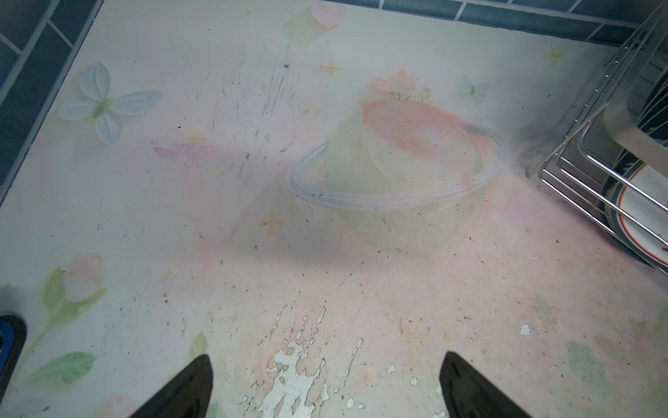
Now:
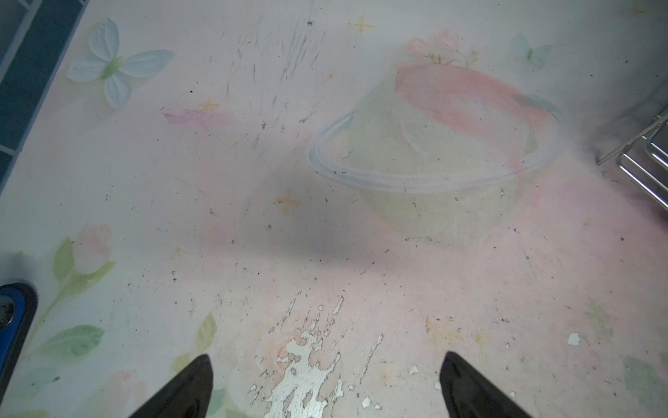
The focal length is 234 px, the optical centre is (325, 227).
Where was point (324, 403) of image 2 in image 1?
[311, 408]
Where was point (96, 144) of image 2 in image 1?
[87, 178]
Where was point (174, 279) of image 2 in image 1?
[166, 301]
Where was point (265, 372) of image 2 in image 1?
[255, 383]
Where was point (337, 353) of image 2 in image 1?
[322, 359]
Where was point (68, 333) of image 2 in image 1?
[58, 361]
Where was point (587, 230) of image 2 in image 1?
[528, 235]
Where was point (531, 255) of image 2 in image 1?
[485, 259]
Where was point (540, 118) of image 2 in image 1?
[484, 143]
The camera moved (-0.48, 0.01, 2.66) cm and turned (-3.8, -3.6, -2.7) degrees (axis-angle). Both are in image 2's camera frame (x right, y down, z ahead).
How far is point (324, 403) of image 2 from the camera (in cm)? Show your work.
Same point in image 1: (311, 408)
Lens distortion: small, but non-square pixels can throw off triangulation
Depth by eye ≈ 20.2 cm
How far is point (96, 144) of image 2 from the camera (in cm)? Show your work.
Same point in image 1: (87, 178)
Lens distortion: small
Corrected for the turn = (87, 178) rotated by (3.8, 3.6, 2.7) degrees = (114, 155)
Shift in x = 114 − 96 = 18 px
Pixels from centre = 114 − 325 = -211 px
Depth = (focal length × move right − pixels from centre × move ahead) / shift = (234 × (-0.48) − (-211) × 2.66) / 18 = (-112.32 − (-561.26)) / 18 = 448.94 / 18 = 24.9 cm
